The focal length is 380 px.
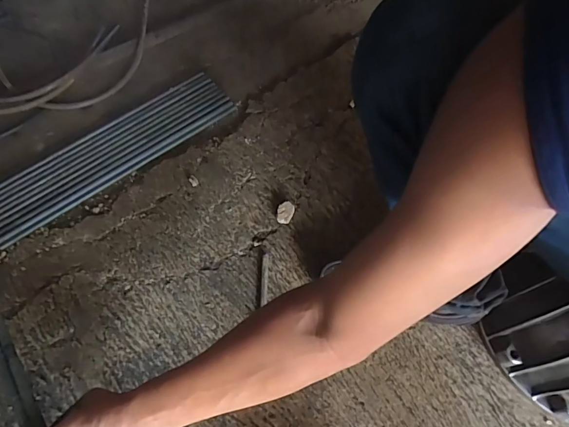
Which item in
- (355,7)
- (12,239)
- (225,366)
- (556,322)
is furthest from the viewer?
(355,7)

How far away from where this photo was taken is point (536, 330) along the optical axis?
0.52 meters

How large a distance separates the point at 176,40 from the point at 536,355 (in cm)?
97.5

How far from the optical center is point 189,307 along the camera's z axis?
23.81 inches

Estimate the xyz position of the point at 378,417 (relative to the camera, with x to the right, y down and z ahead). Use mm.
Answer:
(134, 291, 544)

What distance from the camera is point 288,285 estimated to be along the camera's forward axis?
24.70 inches

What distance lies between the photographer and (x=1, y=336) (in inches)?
19.06

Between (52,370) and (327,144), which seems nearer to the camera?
(52,370)

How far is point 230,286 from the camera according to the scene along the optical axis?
2.045ft

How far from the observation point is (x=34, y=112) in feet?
2.63

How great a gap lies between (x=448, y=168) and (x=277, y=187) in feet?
1.66

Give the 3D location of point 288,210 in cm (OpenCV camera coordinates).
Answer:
(0.7, -0.5, 67.5)

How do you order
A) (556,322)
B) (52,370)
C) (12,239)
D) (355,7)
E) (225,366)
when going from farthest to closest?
(355,7), (12,239), (52,370), (556,322), (225,366)

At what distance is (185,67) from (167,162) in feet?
0.96

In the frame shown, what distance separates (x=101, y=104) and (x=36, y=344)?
506 mm

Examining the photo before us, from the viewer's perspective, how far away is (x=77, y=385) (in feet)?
1.81

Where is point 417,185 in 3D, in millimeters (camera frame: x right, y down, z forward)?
(91, -19, 260)

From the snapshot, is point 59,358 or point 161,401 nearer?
point 161,401

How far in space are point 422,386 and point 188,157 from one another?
22.23 inches

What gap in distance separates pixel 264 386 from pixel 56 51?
921mm

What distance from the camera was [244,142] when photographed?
0.76 m

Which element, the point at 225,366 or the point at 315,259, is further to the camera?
the point at 315,259

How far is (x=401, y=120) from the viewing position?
26.7 centimetres
